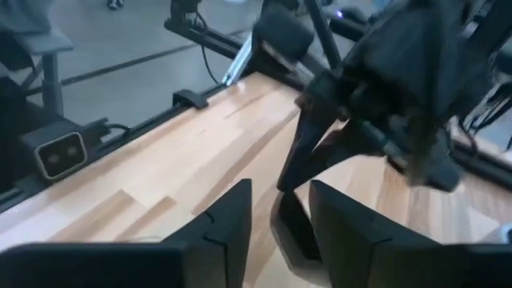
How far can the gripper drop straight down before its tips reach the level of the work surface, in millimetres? ~170 mm
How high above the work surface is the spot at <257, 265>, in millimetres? ~0 mm
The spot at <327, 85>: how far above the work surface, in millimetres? ~179 mm
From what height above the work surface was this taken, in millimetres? ~251 mm
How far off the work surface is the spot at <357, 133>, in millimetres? ~158 mm
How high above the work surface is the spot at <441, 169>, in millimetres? ~154 mm
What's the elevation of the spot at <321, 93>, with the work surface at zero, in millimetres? ~175 mm
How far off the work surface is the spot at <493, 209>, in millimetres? ~0 mm
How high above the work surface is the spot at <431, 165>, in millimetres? ~155 mm
